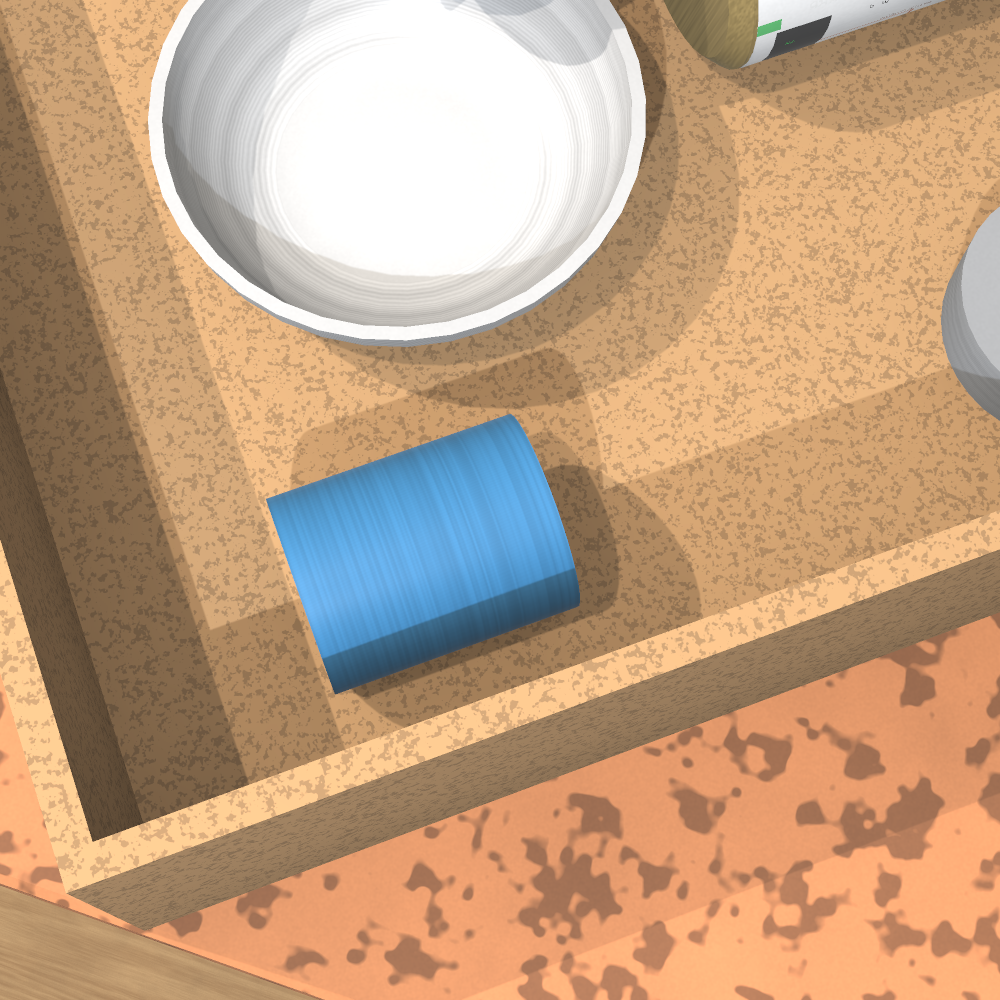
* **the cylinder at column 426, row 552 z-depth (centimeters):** 36.1
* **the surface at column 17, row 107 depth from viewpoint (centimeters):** 43.6
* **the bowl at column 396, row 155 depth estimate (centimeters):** 42.8
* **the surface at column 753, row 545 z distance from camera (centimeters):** 40.5
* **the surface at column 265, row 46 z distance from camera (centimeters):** 42.8
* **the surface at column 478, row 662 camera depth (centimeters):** 39.7
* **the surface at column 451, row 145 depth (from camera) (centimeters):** 42.9
